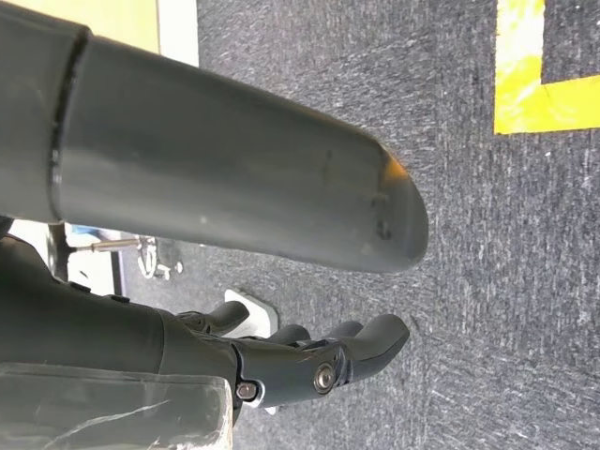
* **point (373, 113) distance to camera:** 30.6 inches
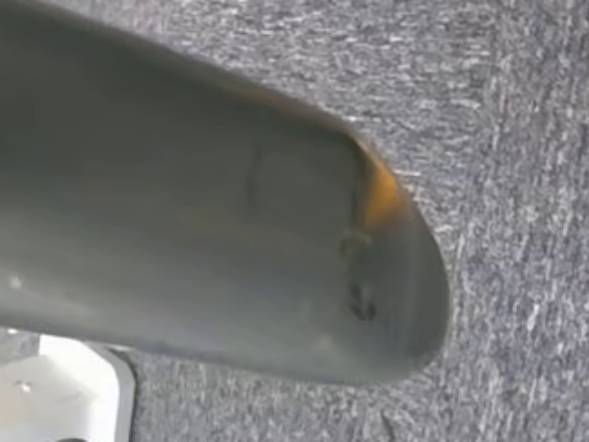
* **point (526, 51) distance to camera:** 26.6 inches
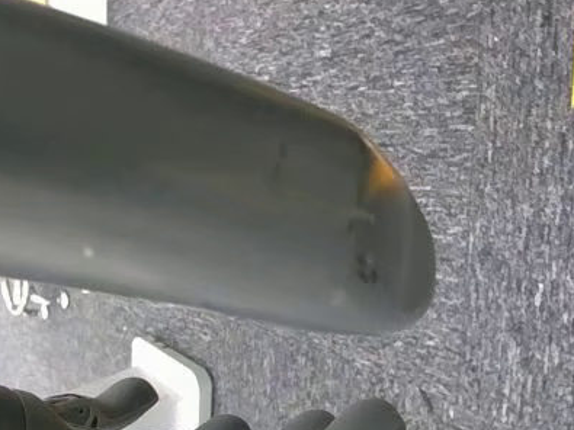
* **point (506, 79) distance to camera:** 26.0 inches
